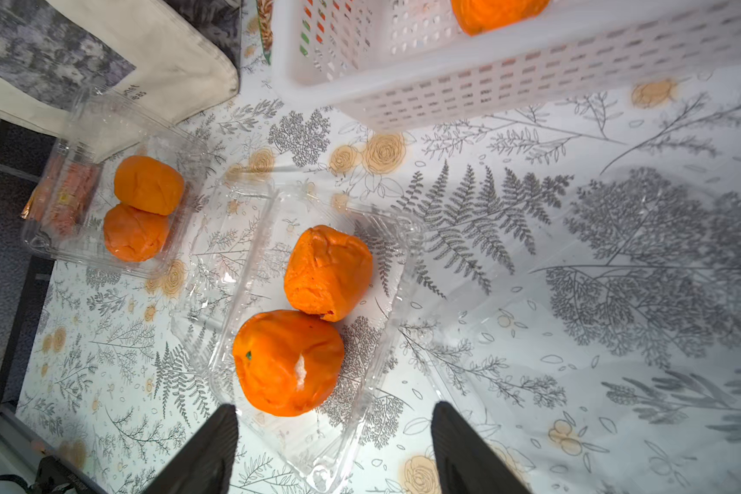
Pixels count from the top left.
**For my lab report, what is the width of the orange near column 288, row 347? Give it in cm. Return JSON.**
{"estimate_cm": 7.9}

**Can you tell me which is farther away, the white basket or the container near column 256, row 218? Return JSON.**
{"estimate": "container"}

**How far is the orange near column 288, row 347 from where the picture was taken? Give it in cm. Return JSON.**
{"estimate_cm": 19.8}

